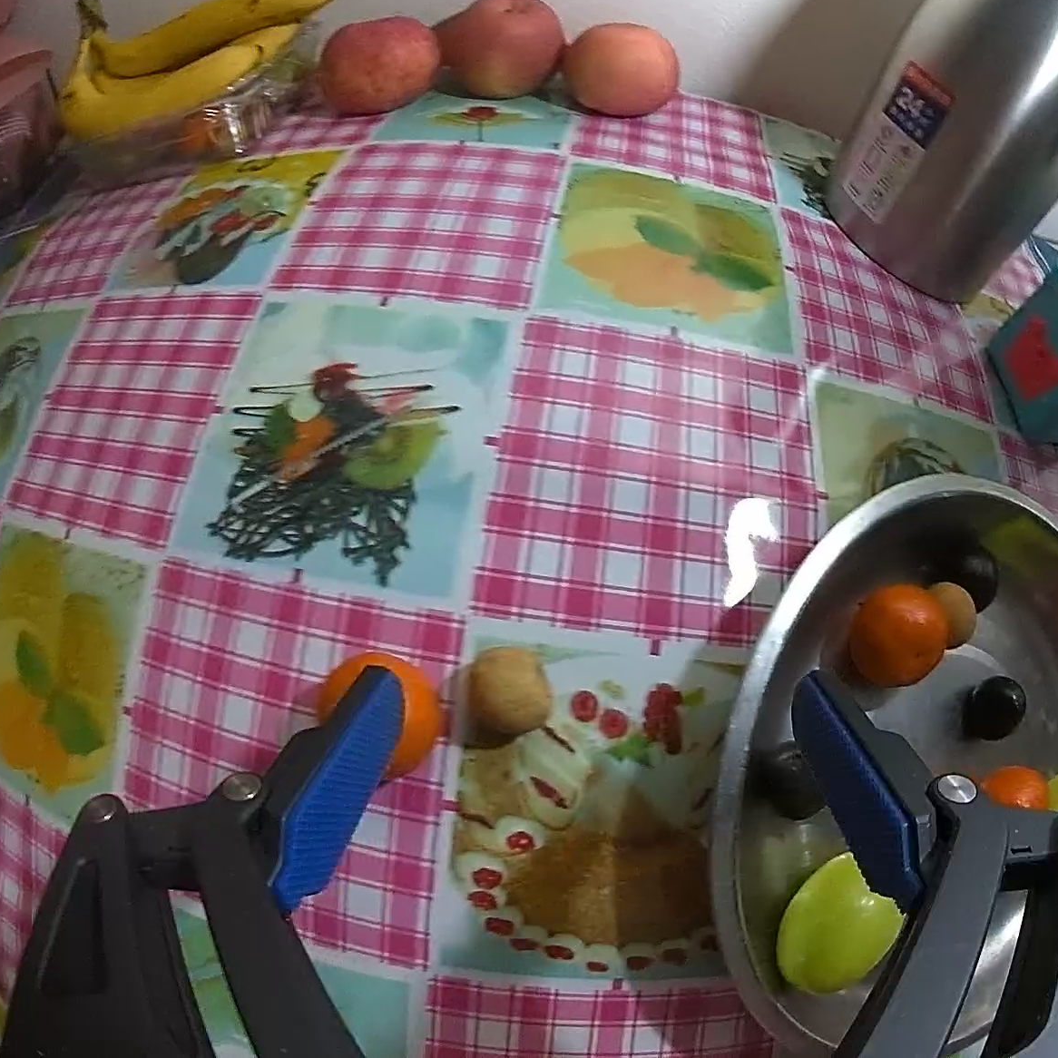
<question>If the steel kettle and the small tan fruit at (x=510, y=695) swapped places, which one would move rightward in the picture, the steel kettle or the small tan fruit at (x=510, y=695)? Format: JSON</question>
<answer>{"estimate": "the small tan fruit"}</answer>
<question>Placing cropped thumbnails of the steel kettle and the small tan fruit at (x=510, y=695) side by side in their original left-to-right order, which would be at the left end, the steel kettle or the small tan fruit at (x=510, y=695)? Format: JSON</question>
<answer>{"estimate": "the small tan fruit"}</answer>
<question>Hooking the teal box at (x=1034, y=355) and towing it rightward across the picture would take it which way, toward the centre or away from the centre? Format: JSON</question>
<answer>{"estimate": "away from the centre"}</answer>
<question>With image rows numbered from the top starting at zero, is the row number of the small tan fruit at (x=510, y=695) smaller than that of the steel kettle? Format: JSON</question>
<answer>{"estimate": "no"}</answer>
